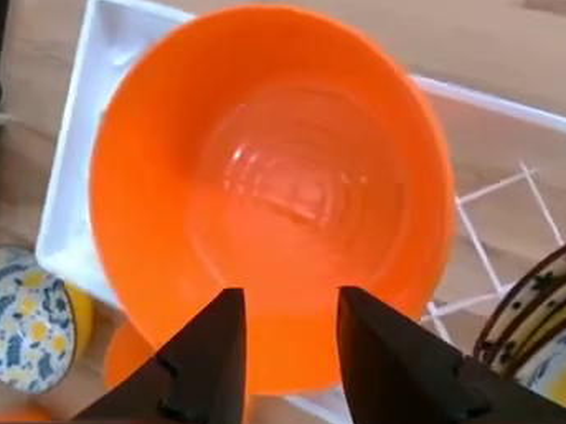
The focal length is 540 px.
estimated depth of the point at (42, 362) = 16.9 in
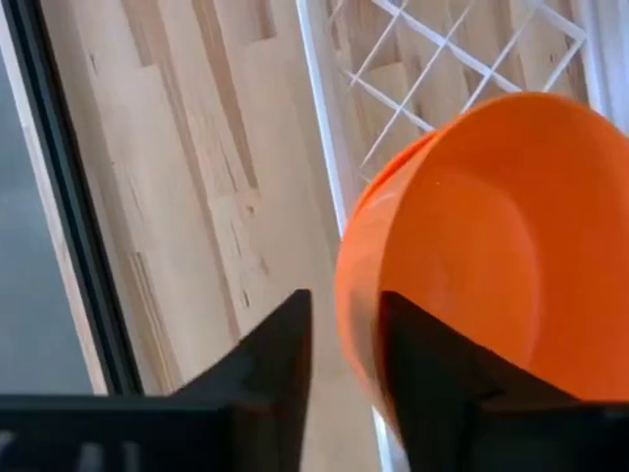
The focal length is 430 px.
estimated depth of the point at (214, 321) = 13.9 in
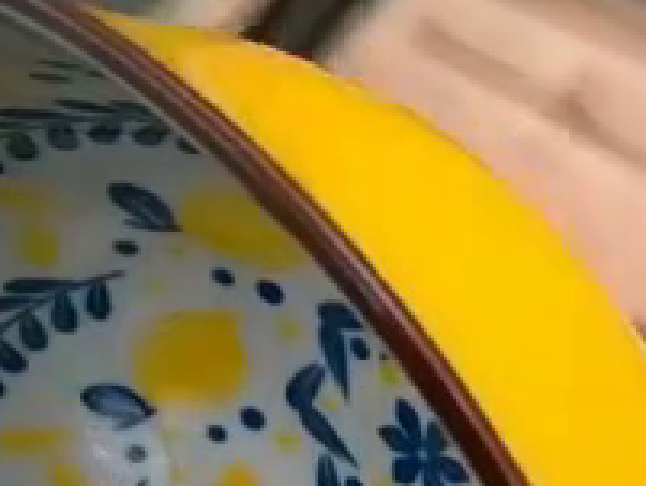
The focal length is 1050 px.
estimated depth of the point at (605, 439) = 3.0 in
